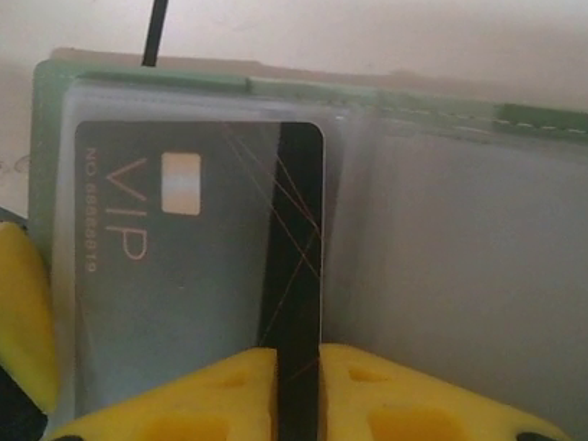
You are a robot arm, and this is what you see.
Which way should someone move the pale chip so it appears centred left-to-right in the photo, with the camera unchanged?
Right.
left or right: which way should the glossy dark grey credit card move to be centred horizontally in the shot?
Right.
